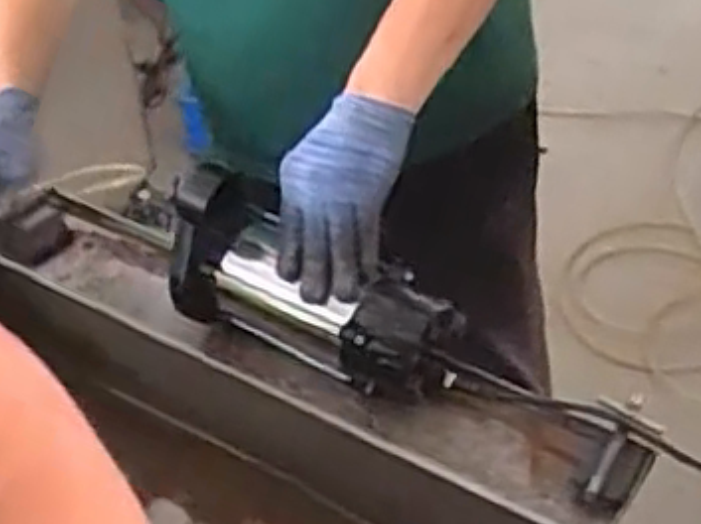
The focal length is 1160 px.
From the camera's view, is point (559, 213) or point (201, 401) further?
point (559, 213)

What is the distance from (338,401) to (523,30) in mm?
467

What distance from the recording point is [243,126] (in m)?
1.103

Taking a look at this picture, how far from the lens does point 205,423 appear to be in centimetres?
108.0

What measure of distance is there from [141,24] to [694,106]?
3.815 ft

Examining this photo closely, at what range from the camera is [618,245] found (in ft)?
6.628

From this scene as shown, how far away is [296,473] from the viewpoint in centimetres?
103.4

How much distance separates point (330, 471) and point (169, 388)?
18.5cm

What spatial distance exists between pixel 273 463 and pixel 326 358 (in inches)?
5.27

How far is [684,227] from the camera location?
6.748ft

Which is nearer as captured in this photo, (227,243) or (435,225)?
(227,243)

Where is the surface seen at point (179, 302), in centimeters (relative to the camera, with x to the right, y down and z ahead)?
(-15.3, 3.7, 103.8)

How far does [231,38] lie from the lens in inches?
42.86

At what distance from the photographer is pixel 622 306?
192.4 cm

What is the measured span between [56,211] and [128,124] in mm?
718

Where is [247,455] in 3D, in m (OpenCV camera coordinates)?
(-0.096, 0.179, 1.072)

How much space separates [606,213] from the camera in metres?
2.068

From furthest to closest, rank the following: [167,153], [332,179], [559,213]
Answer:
[167,153]
[559,213]
[332,179]

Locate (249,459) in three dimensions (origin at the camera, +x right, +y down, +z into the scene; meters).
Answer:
(-0.094, 0.184, 1.077)

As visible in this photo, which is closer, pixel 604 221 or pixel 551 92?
pixel 604 221

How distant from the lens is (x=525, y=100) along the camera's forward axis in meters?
1.225

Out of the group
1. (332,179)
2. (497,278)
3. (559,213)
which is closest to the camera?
(332,179)

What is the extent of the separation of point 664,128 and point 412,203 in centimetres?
126.6
